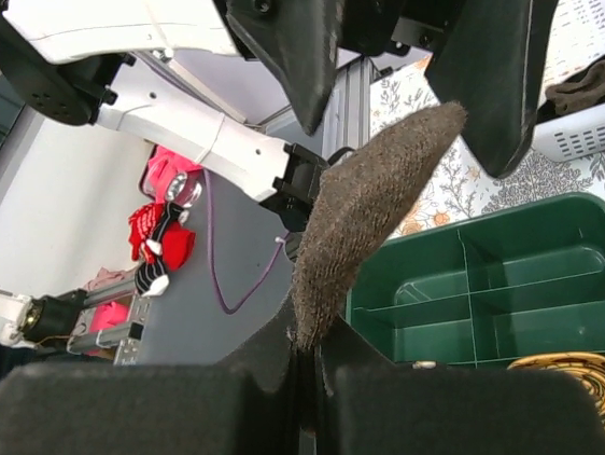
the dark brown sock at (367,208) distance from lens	3.1 inches
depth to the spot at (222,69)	30.8 inches
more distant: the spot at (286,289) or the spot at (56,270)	the spot at (56,270)
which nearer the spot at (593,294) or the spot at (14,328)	the spot at (593,294)
